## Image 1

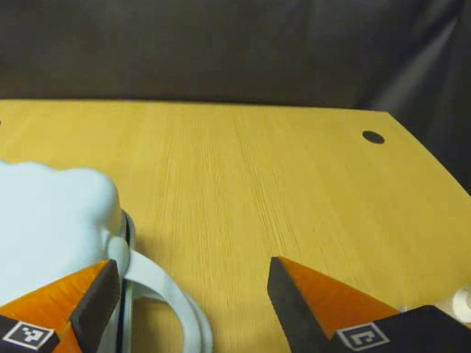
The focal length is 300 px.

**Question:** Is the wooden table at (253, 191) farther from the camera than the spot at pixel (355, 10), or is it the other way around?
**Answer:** spot at pixel (355, 10)

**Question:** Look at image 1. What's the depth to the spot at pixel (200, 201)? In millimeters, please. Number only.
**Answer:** 405

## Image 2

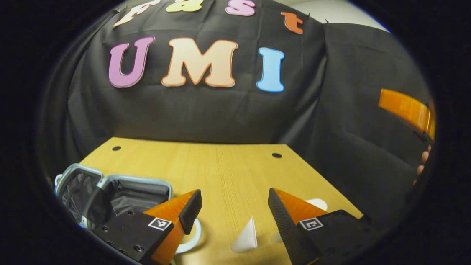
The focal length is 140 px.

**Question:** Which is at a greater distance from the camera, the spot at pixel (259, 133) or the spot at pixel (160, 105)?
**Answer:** spot at pixel (259, 133)

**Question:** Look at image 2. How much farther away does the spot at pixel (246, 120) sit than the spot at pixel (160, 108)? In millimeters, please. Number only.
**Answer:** 129

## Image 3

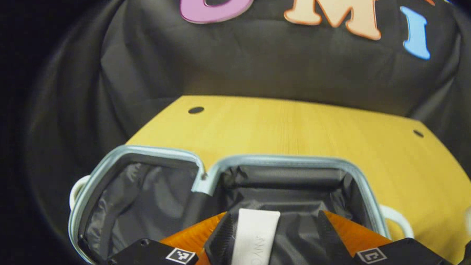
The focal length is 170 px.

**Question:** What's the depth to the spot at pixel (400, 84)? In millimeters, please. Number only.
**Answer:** 403

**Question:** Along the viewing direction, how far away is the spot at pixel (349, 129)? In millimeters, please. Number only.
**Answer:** 421

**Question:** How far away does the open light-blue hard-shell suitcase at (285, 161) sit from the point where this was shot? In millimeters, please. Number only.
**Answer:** 232

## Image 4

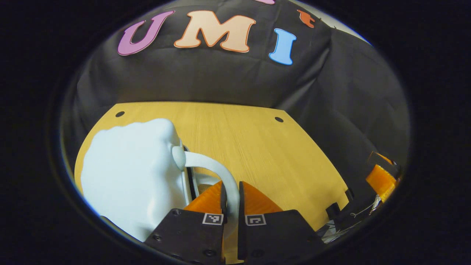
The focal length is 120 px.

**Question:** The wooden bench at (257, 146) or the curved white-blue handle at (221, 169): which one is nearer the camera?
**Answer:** curved white-blue handle

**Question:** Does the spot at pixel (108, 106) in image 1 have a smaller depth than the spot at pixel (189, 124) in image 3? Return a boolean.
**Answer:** False

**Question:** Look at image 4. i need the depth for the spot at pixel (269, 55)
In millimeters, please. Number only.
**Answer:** 471

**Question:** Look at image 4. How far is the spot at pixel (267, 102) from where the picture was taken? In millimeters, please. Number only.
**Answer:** 700

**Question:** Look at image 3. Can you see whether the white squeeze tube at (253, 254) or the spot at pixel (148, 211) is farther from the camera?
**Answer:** spot at pixel (148, 211)

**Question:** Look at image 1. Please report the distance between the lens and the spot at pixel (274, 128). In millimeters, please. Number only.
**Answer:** 591

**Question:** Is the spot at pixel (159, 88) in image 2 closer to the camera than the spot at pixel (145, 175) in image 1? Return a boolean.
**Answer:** False

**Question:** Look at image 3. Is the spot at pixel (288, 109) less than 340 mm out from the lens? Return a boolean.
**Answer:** False

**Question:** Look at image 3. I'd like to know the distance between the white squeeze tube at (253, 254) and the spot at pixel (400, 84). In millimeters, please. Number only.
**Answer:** 792

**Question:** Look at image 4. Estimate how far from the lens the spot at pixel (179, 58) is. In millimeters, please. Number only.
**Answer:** 387

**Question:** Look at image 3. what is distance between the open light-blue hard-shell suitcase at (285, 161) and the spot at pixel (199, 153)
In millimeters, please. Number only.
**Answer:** 219

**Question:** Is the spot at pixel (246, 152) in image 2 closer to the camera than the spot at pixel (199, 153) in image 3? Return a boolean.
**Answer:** False

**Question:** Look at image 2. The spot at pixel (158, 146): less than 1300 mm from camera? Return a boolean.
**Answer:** True

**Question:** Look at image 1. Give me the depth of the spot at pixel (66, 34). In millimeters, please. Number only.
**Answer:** 468

